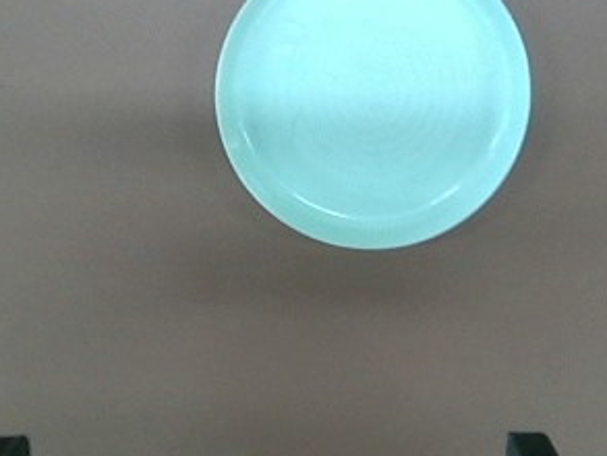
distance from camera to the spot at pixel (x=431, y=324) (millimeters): 521
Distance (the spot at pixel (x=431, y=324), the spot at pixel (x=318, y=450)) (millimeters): 116
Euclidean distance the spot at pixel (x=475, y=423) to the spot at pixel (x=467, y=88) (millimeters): 222
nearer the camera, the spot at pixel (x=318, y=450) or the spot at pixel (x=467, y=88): spot at pixel (x=467, y=88)
